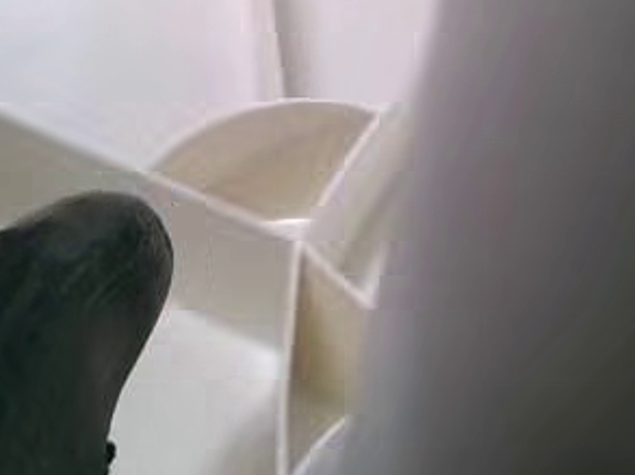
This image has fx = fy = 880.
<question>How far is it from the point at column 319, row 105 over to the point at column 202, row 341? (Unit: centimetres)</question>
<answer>5.6 cm.</answer>
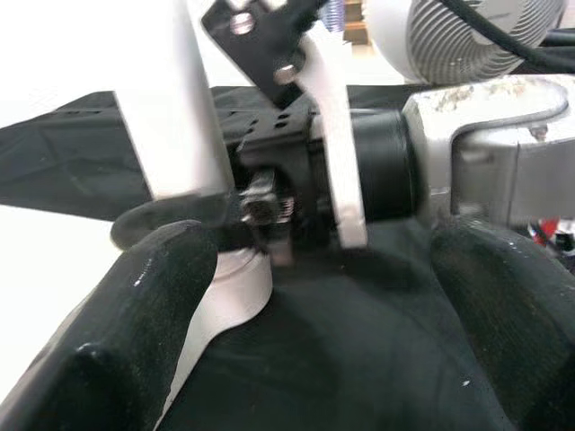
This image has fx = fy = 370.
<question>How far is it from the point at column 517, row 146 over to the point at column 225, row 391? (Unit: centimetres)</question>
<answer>15.0 cm.</answer>
